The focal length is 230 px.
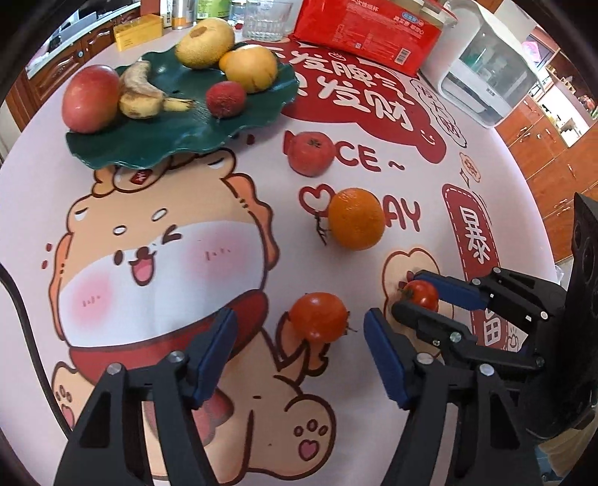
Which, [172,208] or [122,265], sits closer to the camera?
[122,265]

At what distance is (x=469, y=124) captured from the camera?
0.360 meters

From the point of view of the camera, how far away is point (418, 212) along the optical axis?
19.0cm

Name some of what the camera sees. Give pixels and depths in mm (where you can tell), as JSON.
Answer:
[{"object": "glass", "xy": [267, 20]}, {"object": "white appliance", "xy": [486, 71]}, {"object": "red packet", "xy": [366, 33]}, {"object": "small red fruit", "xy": [311, 153], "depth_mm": 148}, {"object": "yellow box", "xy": [138, 31]}, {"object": "green leaf-shaped plate", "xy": [194, 138], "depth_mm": 147}]

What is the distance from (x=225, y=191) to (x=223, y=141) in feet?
0.115

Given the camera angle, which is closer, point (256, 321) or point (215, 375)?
point (215, 375)

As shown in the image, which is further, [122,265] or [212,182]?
[212,182]

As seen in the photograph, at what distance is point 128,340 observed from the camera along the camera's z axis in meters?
0.103

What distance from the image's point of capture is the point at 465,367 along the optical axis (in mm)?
83

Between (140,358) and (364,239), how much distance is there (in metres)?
0.154

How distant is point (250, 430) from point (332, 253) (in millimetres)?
125

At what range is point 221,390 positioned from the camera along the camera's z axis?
0.108m

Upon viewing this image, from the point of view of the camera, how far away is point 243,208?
14.9cm

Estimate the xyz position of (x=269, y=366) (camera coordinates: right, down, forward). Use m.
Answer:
(-0.016, 0.065, 0.120)

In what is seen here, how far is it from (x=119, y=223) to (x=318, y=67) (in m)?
0.322

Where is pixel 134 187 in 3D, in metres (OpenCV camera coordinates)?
(-0.121, -0.049, 0.134)

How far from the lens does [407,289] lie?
0.452ft

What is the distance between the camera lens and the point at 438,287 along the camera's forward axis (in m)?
0.141
